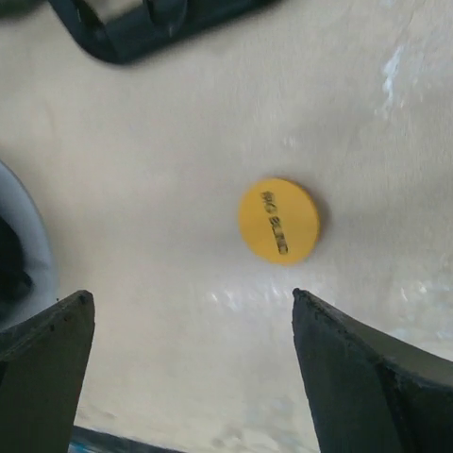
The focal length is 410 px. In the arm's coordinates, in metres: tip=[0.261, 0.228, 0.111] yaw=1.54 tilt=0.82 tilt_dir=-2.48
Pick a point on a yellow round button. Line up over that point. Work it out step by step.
Yellow round button: pixel (278, 214)
Spot straight below the gripper: (286, 250)
Error right in the picture: about -0.005 m
Error up in the picture: about 0.019 m
Picture right, in the arm's axes = (cos(yaw), sin(yaw)) = (cos(1.54), sin(1.54)) = (0.031, 1.000)
Picture up, in the arm's axes = (-sin(yaw), cos(yaw)) = (-1.000, 0.031)
Move = error right * picture right + error up * picture up = -0.005 * (0.031, 1.000) + 0.019 * (-1.000, 0.031) = (-0.019, -0.004) m
Target = tip + move = (0.261, 0.228) + (-0.019, -0.004) = (0.242, 0.224) m
Length of the move = sqrt((-0.019)^2 + (-0.004)^2) = 0.019 m
Already lined up (within 0.02 m)? 0.019 < 0.02, so yes
